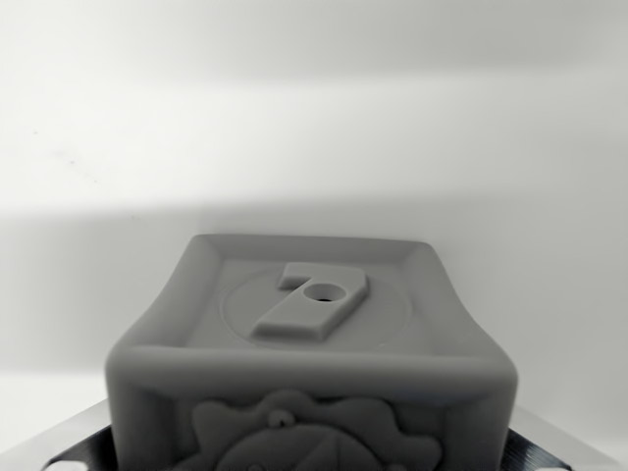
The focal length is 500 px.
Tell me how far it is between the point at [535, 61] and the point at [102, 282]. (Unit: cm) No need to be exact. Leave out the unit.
11
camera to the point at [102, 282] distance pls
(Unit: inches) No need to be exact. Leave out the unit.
5
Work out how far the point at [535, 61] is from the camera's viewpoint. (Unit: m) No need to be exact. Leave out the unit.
0.10
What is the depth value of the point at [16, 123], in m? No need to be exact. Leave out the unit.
0.11
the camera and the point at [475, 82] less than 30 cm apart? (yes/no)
Yes.
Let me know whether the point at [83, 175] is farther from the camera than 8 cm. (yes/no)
Yes.
